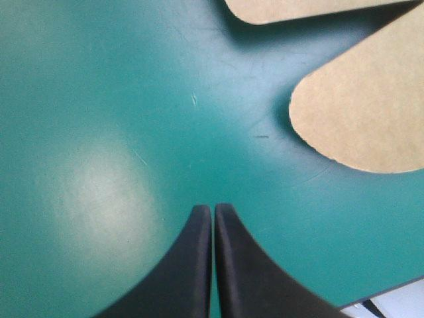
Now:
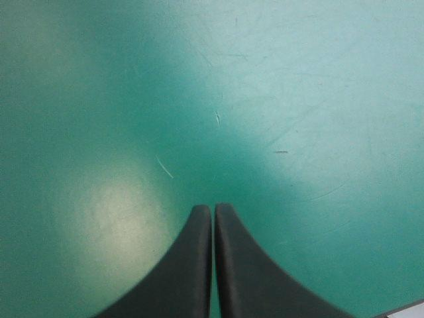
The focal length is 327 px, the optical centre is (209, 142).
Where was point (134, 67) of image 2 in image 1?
[98, 41]
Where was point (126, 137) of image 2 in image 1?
[93, 121]
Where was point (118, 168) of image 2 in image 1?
[84, 155]
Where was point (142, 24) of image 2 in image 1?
out of view
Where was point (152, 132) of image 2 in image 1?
[121, 115]
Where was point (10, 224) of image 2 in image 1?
out of view
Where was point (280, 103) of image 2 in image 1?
[261, 83]
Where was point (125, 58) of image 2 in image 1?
[87, 31]
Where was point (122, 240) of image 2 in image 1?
[92, 232]
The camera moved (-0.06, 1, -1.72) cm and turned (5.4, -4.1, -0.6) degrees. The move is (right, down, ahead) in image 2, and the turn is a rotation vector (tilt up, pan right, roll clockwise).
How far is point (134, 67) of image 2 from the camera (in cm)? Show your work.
In image 1: (98, 41)
Lens distortion: small
Corrected for the turn = (98, 41) rotated by (-5.4, 4.1, 0.6) degrees = (127, 75)
Disparity in y = 75 - 67 = 8 px, too small to triangulate
Depth by eye ≈ 24.1 cm
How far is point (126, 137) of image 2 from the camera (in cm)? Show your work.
In image 1: (93, 121)
Lens distortion: small
Corrected for the turn = (93, 121) rotated by (-5.4, 4.1, 0.6) degrees = (119, 151)
Disparity in y = 151 - 137 = 14 px
Pixels from centre = 151 - 142 = 9 px
Depth = (focal length × move down - pixels from centre × move ahead) / disparity = (327 × 1 - 9 × (-1.72)) / 14 = (327 - (-15.48)) / 14 = 342.48 / 14 = 24.5 cm
